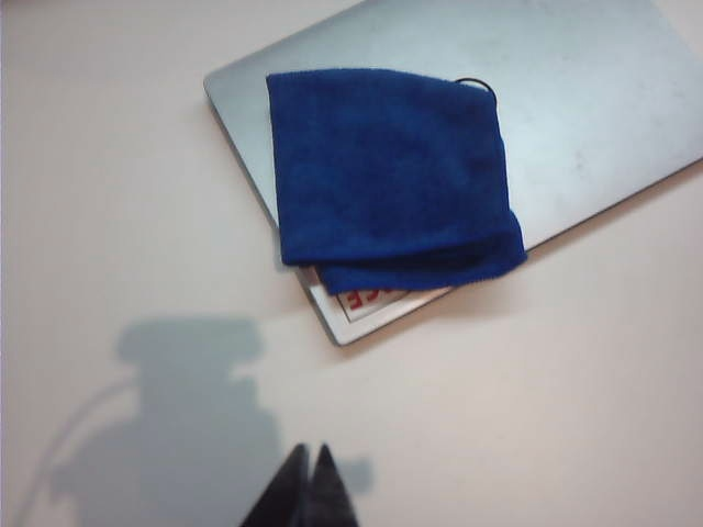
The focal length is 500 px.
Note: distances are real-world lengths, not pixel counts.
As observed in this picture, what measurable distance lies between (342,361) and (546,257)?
0.16 metres

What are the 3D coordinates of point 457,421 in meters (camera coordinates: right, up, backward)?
(0.062, -0.101, -0.322)

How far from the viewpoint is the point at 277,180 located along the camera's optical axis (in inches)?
12.78

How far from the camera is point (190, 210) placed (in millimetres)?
369

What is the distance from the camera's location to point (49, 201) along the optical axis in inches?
14.80

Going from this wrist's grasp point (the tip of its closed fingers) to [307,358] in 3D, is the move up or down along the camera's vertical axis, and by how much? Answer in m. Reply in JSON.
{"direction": "down", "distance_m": 0.025}

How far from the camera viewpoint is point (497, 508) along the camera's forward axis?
30.8 centimetres

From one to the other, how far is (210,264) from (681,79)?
14.33 inches

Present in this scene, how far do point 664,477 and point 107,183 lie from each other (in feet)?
1.41

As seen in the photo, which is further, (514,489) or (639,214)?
(639,214)

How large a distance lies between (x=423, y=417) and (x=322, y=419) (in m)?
0.07

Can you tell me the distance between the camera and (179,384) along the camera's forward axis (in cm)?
33.6

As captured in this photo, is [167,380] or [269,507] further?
[167,380]

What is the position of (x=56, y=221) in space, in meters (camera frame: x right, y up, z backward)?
(-0.225, 0.032, -0.371)

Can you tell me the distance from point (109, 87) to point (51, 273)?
155 millimetres

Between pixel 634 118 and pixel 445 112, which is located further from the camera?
pixel 634 118

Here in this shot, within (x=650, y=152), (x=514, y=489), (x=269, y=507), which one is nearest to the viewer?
(x=269, y=507)

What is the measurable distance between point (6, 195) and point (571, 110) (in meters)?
0.42

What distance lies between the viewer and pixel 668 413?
318mm

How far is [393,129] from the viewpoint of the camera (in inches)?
12.81

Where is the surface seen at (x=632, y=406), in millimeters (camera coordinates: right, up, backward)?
(173, -91, -320)

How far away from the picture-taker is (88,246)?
1.197ft

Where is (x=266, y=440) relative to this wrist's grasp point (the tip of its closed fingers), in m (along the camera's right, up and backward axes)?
(-0.052, -0.076, -0.229)

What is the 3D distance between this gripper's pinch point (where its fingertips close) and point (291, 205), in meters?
0.24

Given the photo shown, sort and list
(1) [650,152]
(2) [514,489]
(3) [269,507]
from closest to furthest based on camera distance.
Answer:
(3) [269,507], (2) [514,489], (1) [650,152]

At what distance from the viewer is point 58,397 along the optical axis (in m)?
0.34

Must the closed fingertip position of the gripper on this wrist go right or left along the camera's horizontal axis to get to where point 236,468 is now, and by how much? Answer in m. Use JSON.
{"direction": "left", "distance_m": 0.070}
